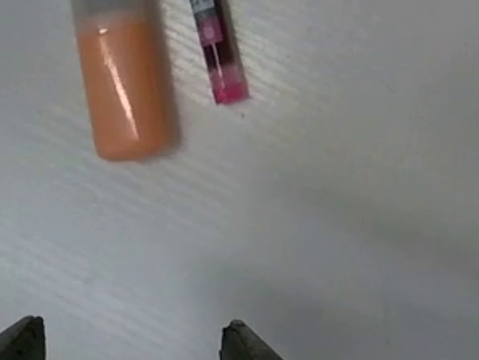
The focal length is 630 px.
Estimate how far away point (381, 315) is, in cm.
20.7
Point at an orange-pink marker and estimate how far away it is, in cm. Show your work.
Location: (118, 44)
Endpoints: (75, 19), (148, 7)
Span in the image = √((148 - 75)² + (19 - 7)²) = 74 px
Physical span ≈ 2.3 cm
Distance from the camera = focal length · physical span / span in the image = 630 · 2.3 / 74 = 19.6 cm
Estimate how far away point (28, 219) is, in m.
0.239
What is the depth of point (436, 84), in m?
0.186
